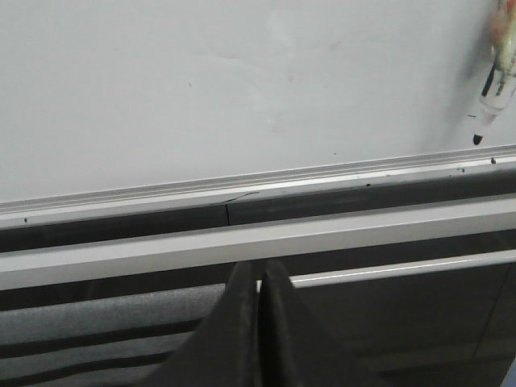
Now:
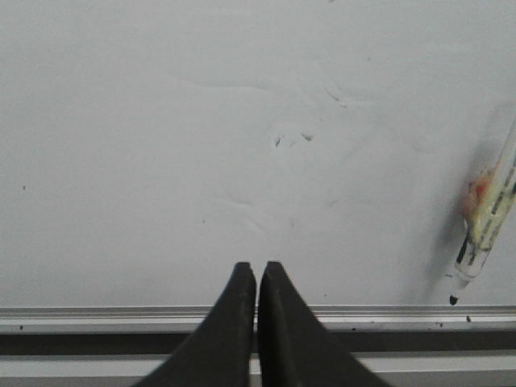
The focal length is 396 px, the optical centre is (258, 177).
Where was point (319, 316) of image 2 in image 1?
[330, 176]
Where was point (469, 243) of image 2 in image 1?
[497, 70]
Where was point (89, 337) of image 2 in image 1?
[98, 222]
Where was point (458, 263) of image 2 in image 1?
[483, 96]
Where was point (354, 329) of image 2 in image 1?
[368, 185]
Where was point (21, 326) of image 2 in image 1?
[25, 219]
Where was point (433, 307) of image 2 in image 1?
[454, 153]
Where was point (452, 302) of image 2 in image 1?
[476, 142]
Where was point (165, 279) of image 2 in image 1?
[162, 155]
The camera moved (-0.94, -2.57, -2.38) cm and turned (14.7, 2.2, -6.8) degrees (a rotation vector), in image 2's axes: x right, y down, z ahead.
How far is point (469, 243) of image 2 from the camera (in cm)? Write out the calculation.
In image 1: (497, 70)
Lens distortion: small
Without the rotation = (497, 70) rotated by (-14.7, -2.2, 6.8) degrees = (475, 202)
Parallax in y = 202 − 243 = -41 px
Pixels from centre = 202 − 177 = 25 px
Depth = (focal length × move down − pixels from centre × move ahead) / parallax = (396 × (-2.57) − 25 × (-2.38)) / (-41) = (-1017.72 − (-59.5)) / (-41) = -958.22 / (-41) = 23.4 cm
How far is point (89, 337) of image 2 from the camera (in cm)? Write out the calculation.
In image 1: (98, 222)
Lens distortion: small
Without the rotation = (98, 222) rotated by (-14.7, -2.2, 6.8) degrees = (59, 310)
Parallax in x = 59 − 89 = -30 px
Pixels from centre = 59 − 258 = -199 px
Depth = (focal length × move right − pixels from centre × move ahead) / parallax = (396 × (-0.94) − (-199) × (-2.38)) / (-30) = (-372.24 − 473.62) / (-30) = -845.86 / (-30) = 28.2 cm
